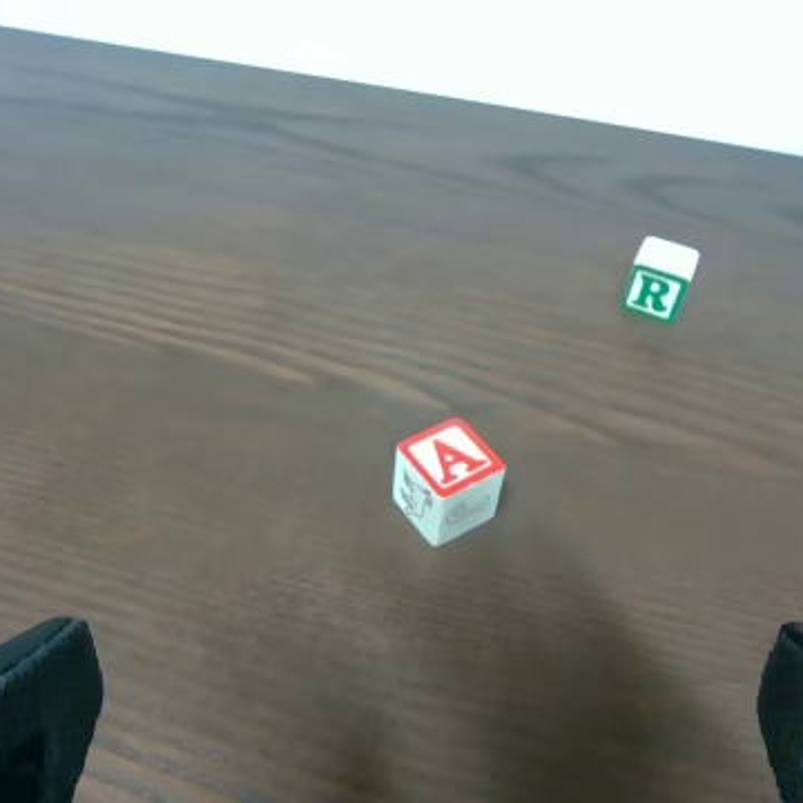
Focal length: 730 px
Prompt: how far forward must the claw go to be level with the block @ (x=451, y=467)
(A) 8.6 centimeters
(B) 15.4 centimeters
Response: B

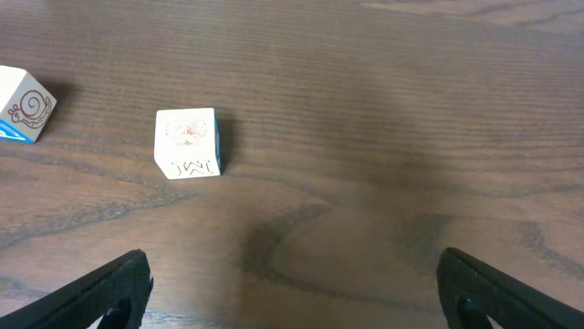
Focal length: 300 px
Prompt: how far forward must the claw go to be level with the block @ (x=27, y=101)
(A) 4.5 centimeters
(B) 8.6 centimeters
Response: B

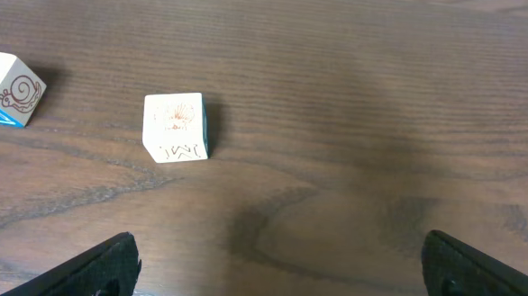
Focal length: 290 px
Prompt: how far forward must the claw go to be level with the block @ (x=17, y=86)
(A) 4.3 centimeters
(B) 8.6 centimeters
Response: B

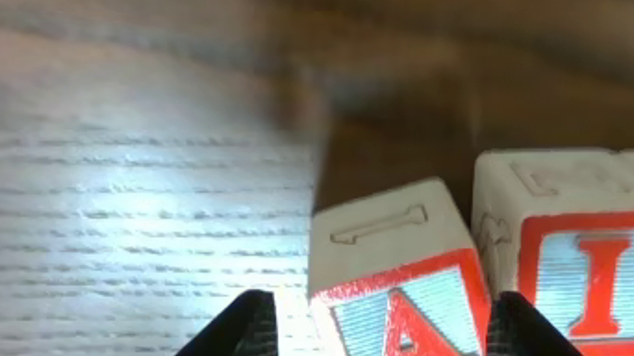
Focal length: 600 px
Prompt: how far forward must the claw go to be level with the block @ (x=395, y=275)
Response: 0.7 centimeters

